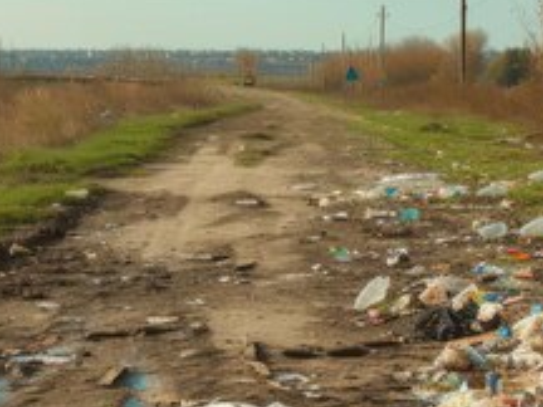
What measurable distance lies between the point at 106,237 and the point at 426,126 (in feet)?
61.5

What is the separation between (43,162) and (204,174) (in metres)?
2.45

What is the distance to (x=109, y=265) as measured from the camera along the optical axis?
10.6 m

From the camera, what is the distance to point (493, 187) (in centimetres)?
1474

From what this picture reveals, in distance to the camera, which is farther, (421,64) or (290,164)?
(421,64)

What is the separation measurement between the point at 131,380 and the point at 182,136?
810 inches

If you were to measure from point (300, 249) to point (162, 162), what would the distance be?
978 cm

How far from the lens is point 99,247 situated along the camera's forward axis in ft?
38.0

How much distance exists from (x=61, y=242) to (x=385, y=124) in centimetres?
2063

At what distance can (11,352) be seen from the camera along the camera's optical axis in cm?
737

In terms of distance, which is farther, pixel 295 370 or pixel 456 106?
pixel 456 106

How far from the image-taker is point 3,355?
24.0 feet

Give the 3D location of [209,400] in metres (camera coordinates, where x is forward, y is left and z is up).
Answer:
(6.24, 0.30, -0.98)

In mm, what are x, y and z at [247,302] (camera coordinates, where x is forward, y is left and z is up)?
(8875, 166, -699)

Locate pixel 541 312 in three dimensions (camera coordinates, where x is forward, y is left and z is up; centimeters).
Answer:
(753, -163, -66)

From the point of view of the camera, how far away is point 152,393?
6.42m

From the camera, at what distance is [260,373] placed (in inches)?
266

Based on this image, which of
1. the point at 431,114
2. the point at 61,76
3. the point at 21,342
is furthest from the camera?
the point at 61,76

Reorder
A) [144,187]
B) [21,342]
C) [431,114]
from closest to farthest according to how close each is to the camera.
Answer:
[21,342] → [144,187] → [431,114]

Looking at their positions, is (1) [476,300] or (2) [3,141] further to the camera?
(2) [3,141]

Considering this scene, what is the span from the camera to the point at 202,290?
9416 millimetres

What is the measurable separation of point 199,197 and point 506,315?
26.4 feet

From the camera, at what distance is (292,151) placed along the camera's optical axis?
74.7 ft
